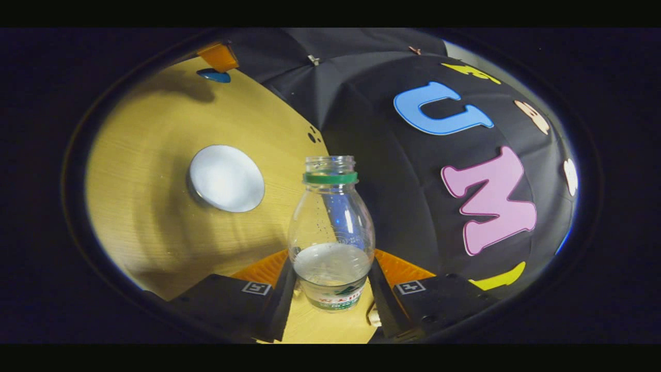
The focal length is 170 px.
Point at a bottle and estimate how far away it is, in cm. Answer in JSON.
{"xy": [331, 228], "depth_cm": 9.9}
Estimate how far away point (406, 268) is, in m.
0.102
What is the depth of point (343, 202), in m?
0.101
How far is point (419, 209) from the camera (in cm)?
47.8
